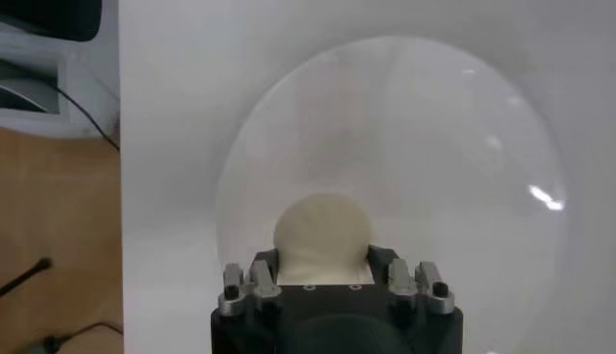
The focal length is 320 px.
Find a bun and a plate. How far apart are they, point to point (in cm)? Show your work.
Bun: pixel (322, 226), depth ≈ 22.9 cm
Plate: pixel (452, 154), depth ≈ 29.1 cm
Offset in the image plane ≈ 13.5 cm
Depth offset = 29.1 − 22.9 = 6.2 cm
Straight-line distance = √(offset in the image plane² + depth offset²) = √(13.5² + 6.2²) = 14.9 cm
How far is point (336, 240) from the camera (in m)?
0.227
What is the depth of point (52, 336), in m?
1.002
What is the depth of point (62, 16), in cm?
69.1
